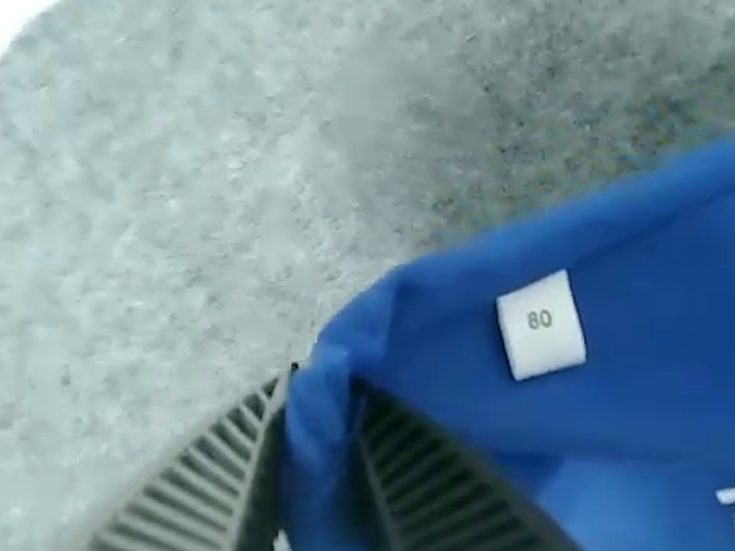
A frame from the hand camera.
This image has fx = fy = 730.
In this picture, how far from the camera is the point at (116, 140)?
26.7 cm
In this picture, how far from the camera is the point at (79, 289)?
27.2 cm
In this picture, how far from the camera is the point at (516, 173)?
23.3 cm
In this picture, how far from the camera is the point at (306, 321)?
24.9 cm
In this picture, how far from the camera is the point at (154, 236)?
26.3 cm
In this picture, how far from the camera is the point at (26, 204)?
27.7 cm
